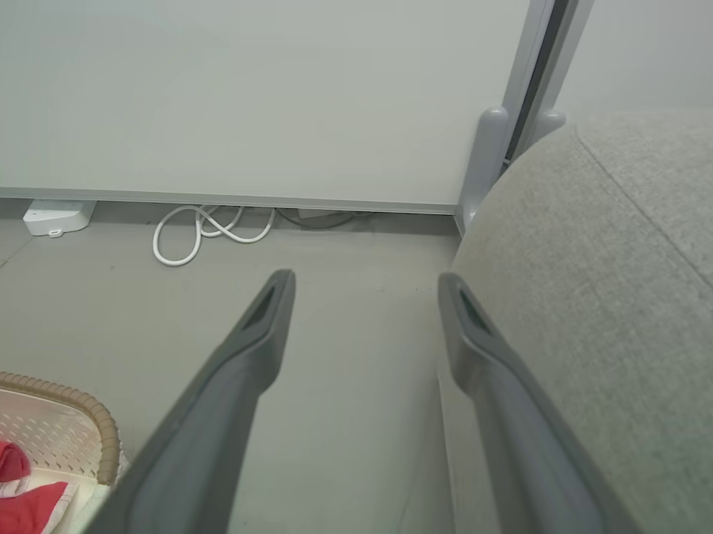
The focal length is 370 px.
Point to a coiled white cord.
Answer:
(208, 229)

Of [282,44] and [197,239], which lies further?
[197,239]

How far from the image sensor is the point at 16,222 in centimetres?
65.8

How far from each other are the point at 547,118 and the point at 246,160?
440mm

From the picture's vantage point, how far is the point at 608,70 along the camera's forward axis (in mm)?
451

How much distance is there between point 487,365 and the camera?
0.242 feet

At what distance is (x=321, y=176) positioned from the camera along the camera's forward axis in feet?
1.871

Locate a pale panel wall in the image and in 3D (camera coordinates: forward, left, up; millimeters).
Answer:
(232,90), at (484, 166, 236)

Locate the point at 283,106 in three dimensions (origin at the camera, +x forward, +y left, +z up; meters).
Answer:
(0.497, 0.100, 0.220)

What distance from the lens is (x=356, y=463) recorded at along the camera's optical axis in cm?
38.4

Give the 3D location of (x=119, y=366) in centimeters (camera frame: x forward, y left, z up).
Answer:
(45.8, 29.6, -12.4)

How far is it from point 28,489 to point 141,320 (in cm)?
22.0

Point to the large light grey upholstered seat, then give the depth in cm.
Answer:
[677,297], 11.5 cm

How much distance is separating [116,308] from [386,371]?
39.2 centimetres

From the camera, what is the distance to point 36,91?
488 mm

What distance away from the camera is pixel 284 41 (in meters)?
0.443

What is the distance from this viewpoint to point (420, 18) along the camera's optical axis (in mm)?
422

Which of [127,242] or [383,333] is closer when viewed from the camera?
[383,333]

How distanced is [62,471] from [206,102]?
1.487ft

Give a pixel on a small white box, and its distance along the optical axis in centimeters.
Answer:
(57, 216), 62.5 centimeters
